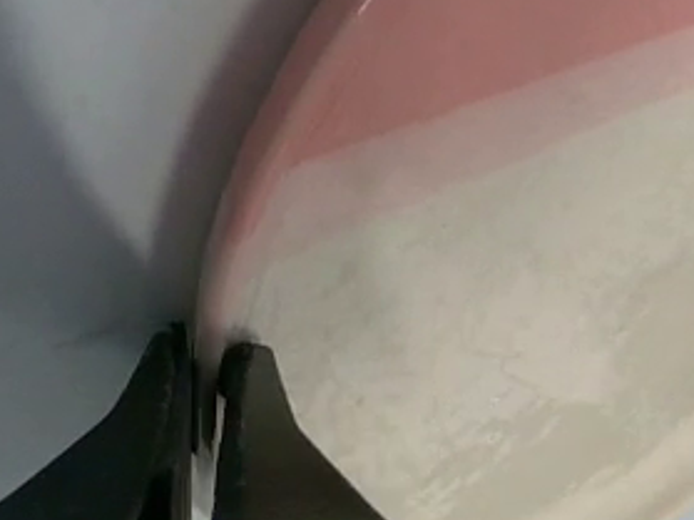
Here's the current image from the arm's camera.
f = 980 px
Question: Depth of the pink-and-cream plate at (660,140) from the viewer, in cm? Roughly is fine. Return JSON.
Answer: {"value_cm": 18}

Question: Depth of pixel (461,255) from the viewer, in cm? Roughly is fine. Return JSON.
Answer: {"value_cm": 17}

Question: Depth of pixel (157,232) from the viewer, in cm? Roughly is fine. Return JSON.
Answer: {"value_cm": 14}

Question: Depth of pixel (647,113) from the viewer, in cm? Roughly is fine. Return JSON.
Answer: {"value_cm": 17}

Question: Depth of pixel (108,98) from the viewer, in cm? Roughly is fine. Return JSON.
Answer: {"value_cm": 12}

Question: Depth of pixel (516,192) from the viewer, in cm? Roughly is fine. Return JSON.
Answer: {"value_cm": 17}

